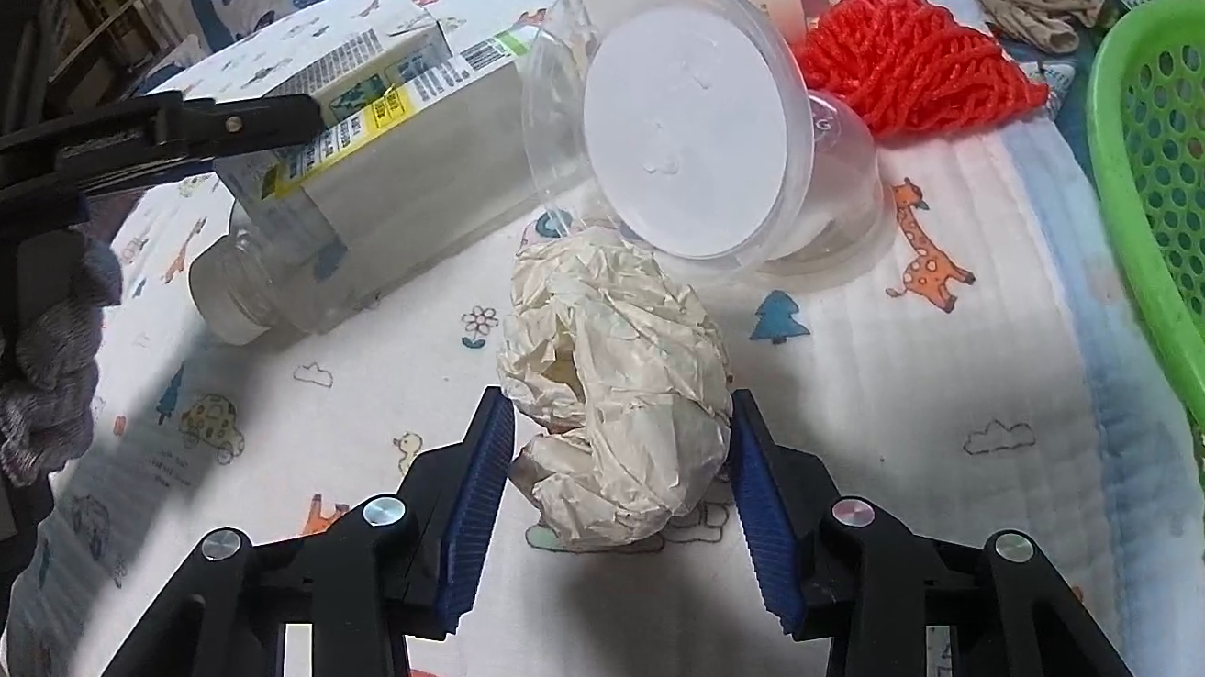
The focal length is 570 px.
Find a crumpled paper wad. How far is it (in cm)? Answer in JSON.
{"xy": [612, 382], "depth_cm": 9.3}
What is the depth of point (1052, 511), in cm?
9.8
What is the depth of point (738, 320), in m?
0.157
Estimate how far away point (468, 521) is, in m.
0.080
